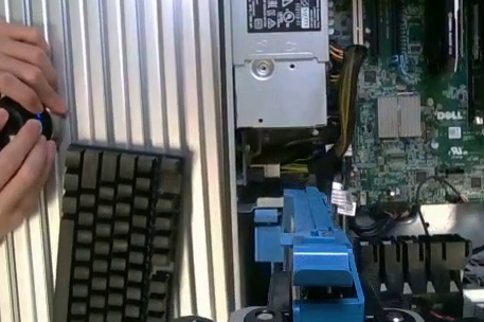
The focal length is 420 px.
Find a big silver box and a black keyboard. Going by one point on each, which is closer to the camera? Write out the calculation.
Big silver box: at (281, 75), depth ~ 28.8 cm
Black keyboard: at (121, 204), depth ~ 42.8 cm
Compare the depths: 28.8 < 42.8
Answer: big silver box
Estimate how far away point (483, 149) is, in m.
0.44
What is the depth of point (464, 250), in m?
0.37
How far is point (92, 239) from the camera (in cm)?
43.4
